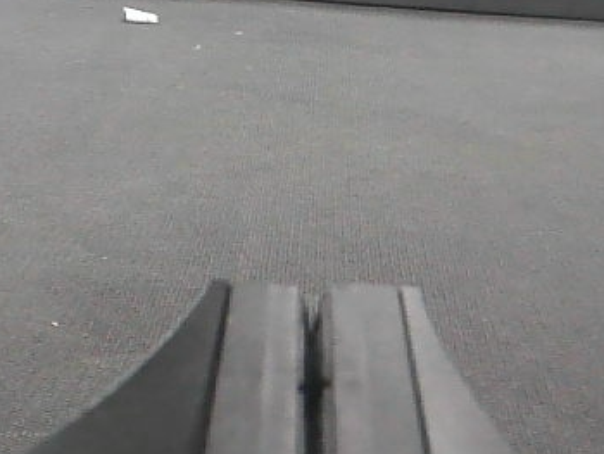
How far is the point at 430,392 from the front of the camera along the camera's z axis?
0.310 ft

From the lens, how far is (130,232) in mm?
450

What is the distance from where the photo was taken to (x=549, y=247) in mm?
471

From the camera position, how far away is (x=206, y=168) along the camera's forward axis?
1.751ft

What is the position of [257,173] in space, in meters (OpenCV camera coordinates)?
(-0.028, -0.033, 0.531)

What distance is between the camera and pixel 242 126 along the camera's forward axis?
60.1cm

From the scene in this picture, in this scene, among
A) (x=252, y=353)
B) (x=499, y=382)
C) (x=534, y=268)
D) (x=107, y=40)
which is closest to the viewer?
(x=252, y=353)

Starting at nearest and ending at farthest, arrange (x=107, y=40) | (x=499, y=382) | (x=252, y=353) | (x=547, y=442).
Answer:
(x=252, y=353), (x=547, y=442), (x=499, y=382), (x=107, y=40)

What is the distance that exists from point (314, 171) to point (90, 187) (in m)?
0.139

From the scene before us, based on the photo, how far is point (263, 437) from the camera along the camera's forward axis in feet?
0.273

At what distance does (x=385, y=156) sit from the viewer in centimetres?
57.3

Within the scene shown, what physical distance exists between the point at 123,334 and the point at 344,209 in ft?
0.557

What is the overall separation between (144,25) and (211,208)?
415mm

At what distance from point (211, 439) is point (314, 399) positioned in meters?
0.014

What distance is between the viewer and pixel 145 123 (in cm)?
59.6

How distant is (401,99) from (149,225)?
29.3 centimetres

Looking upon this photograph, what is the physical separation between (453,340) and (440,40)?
1.756ft

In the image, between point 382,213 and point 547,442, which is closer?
point 547,442

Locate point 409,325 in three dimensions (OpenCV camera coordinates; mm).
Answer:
(13, 12, 106)

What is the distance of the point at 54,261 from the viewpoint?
0.419 metres

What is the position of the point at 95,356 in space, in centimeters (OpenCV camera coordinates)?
(-8.4, 5.3, 35.4)

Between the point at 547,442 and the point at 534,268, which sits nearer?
the point at 547,442

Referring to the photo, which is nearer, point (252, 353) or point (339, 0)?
point (252, 353)
